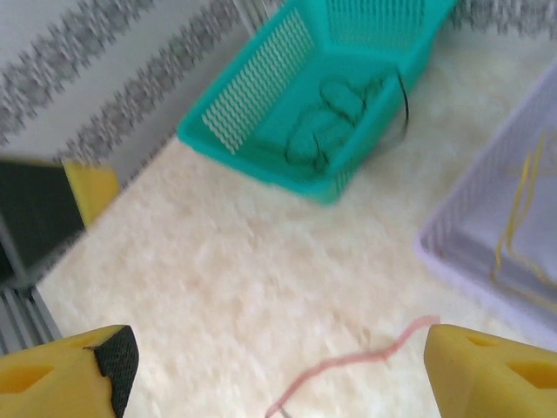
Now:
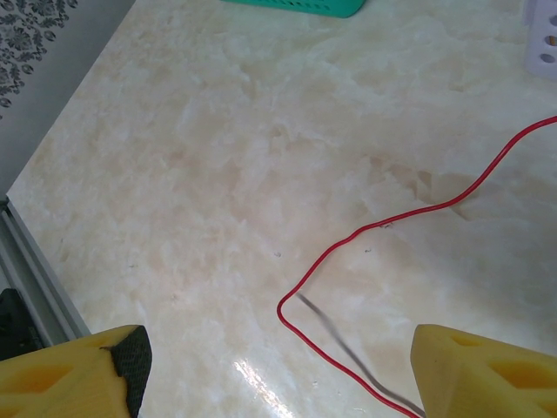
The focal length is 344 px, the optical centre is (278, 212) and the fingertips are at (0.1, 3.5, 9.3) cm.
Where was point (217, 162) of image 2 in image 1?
[225, 295]
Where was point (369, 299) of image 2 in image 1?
[326, 415]
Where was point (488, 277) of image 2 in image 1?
[400, 410]
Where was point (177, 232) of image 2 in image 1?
[191, 347]
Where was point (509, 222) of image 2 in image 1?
[414, 373]
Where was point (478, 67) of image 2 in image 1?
[401, 263]
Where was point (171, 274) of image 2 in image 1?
[184, 381]
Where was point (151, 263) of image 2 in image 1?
[167, 370]
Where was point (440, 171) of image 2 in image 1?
[376, 330]
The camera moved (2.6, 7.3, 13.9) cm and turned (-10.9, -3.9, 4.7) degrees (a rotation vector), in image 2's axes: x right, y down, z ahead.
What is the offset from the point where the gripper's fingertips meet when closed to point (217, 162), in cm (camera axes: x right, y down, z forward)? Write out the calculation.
Match in image 1: (225, 295)
Lens distortion: small
Corrected for the turn = (225, 295) rotated by (10.9, 3.9, -4.7) degrees = (254, 231)
Disparity in y = 231 − 162 = 69 px
Pixels from centre = 231 − 212 = 19 px
Depth = (focal length × move down − pixels from centre × move ahead) / disparity = (344 × 7.3 − 19 × 13.9) / 69 = (2511.2 − 264.1) / 69 = 2247.1 / 69 = 32.6 cm
Right of the camera = (x − centre x) × depth / focal length = (217 − 278) × 32.6 / 344 = -5.8 cm
Down from the camera = (y − centre y) × depth / focal length = (162 − 212) × 32.6 / 344 = -4.7 cm
Offset = (right, down, depth) − fingertips = (-5.8, -4.7, 32.6) − (0.1, 3.5, 9.3) = (-5.9, -8.2, 23.3) cm
Would closing now pinch that exact spot? no
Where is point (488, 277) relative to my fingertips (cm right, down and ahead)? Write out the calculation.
Match in image 1: (400, 410)
Lens distortion: small
Corrected for the turn = (400, 410) rotated by (10.9, 3.9, -4.7) degrees = (428, 324)
Disparity in x = 428 − 488 = -60 px
Pixels from centre = 428 − 278 = 150 px
Depth = (focal length × move right − pixels from centre × move ahead) / disparity = (344 × 2.6 − 150 × 13.9) / (-60) = (894.4 − 2085) / (-60) = -1190.6 / (-60) = 19.8 cm
Right of the camera ≈ 12.3 cm
Down from the camera ≈ 3.8 cm
Offset = (right, down, depth) − fingertips = (12.3, 3.8, 19.8) − (0.1, 3.5, 9.3) = (12.2, 0.3, 10.5) cm
Would closing now pinch that exact spot? no
